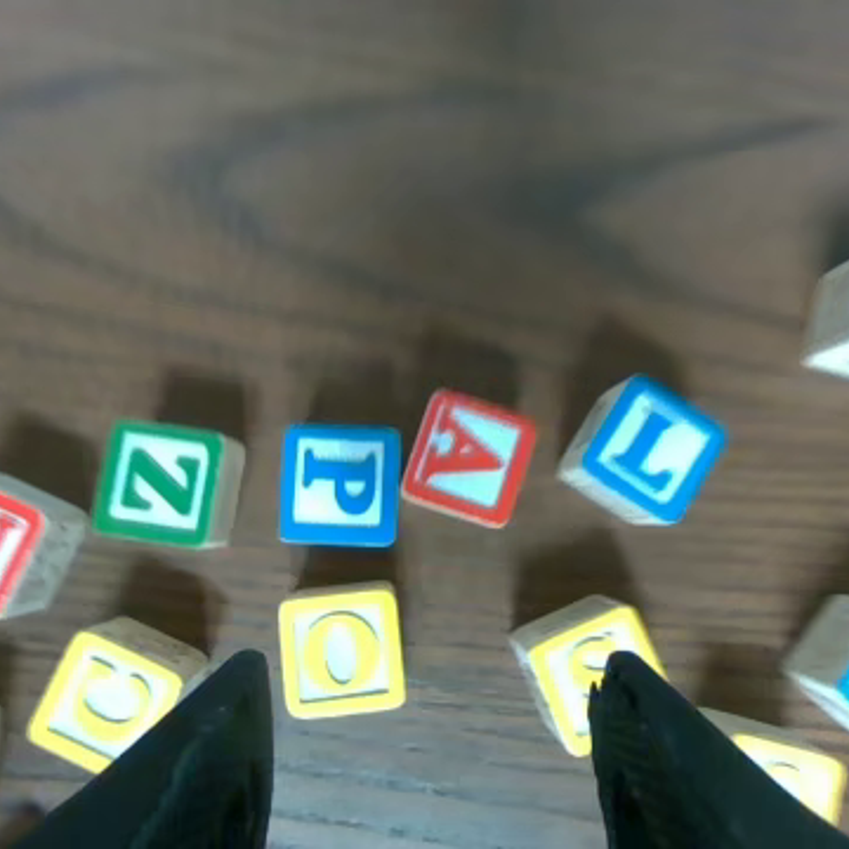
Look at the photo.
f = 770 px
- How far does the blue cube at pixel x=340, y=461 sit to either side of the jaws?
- My estimate is 2.2 cm left.
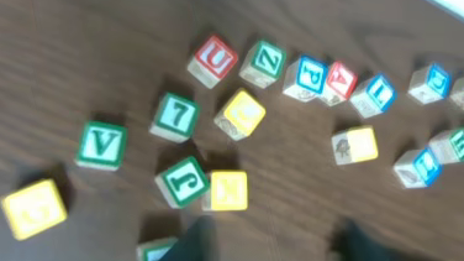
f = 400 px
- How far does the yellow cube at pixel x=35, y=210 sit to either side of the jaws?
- My estimate is 15.7 cm left.
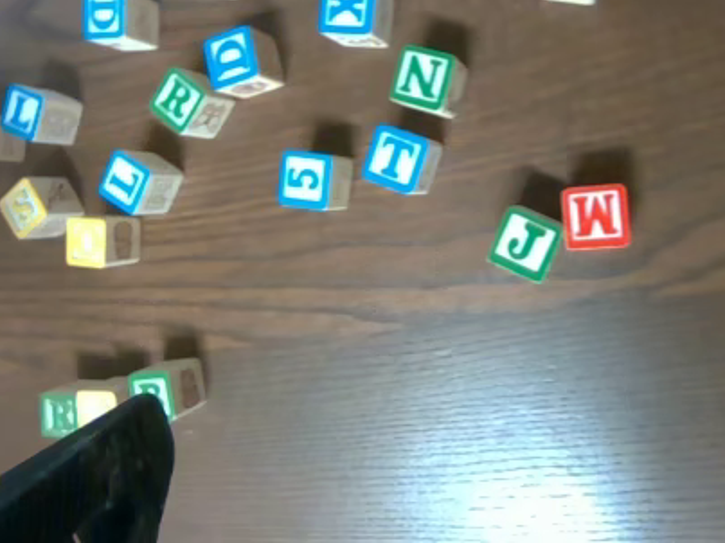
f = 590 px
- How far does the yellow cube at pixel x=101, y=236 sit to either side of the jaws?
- My estimate is 21.4 cm left.
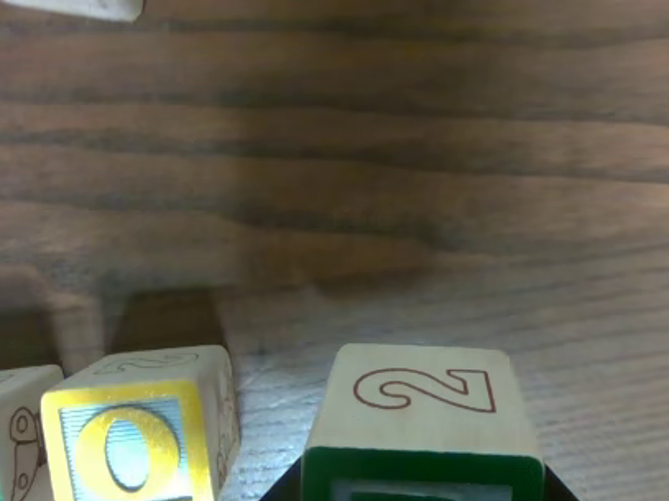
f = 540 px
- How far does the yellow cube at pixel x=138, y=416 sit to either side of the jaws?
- My estimate is 5.2 cm left.
